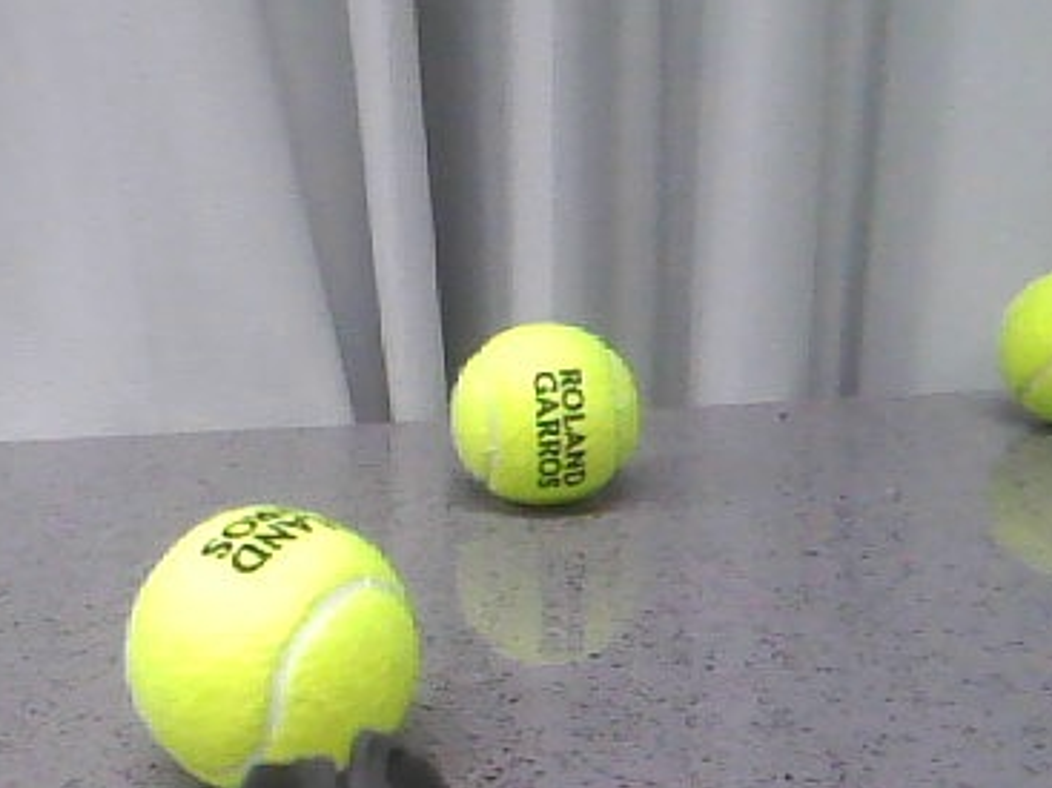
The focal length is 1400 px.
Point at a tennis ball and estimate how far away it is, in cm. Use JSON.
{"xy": [268, 631], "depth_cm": 30.0}
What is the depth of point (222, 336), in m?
0.646
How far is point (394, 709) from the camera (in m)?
0.323
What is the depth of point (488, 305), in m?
0.663
